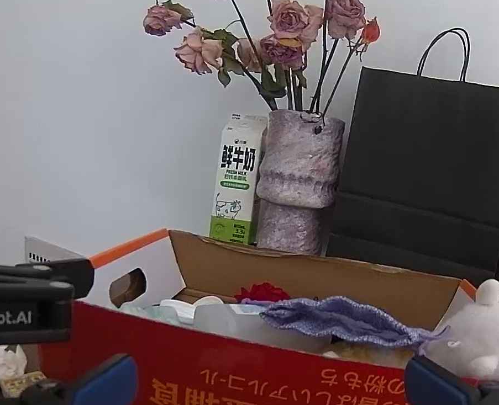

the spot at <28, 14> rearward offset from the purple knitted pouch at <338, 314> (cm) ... 97.2
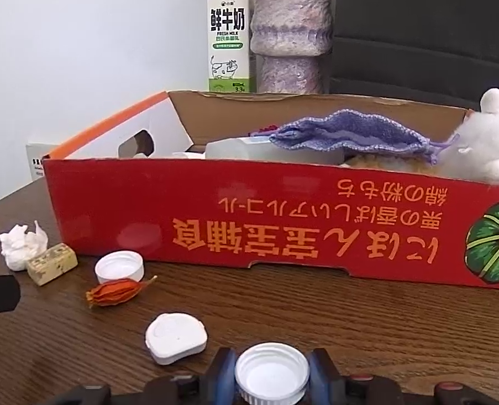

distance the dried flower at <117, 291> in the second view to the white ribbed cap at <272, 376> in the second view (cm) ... 12.1
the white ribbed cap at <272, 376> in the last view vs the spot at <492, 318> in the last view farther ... spot at <492, 318> in the last view
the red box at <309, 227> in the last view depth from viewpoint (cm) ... 22.3
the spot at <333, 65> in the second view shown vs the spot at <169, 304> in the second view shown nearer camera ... spot at <169, 304> in the second view shown
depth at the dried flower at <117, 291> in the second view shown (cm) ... 21.5
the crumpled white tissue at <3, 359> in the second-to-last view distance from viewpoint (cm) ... 22.6
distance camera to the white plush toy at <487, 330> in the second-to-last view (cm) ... 17.5
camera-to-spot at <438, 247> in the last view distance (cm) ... 21.4
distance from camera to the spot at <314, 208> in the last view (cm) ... 21.7
